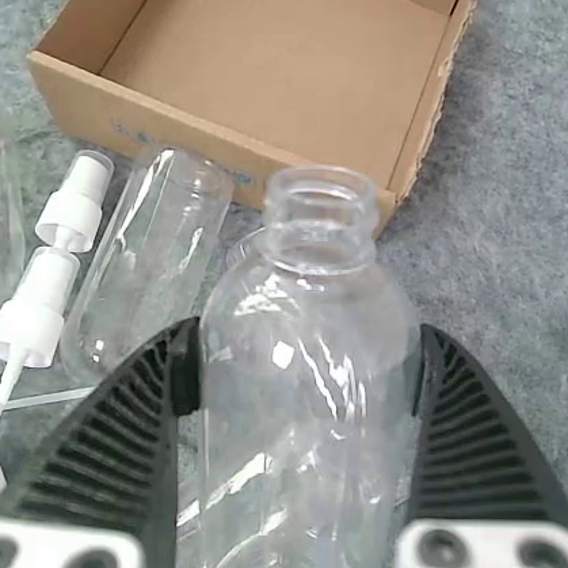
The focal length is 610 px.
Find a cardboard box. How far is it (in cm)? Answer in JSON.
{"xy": [263, 45], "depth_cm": 32.8}
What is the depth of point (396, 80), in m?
0.325
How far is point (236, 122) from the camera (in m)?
0.306
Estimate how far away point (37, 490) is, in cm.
8.2
